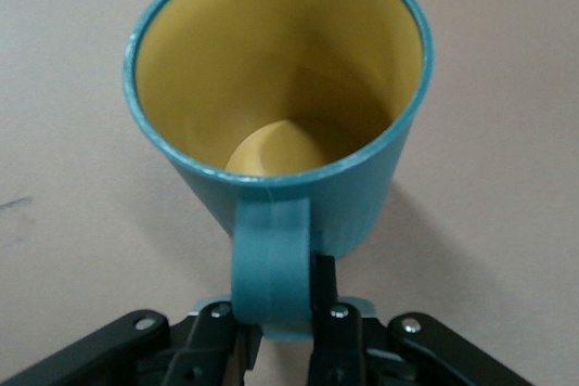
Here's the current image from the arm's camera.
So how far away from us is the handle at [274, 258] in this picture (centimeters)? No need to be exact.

About 10 centimeters from the camera.

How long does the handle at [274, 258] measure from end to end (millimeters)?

It's about 30 millimeters long.

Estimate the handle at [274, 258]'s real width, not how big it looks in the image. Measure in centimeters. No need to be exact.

Just about 2 centimeters.

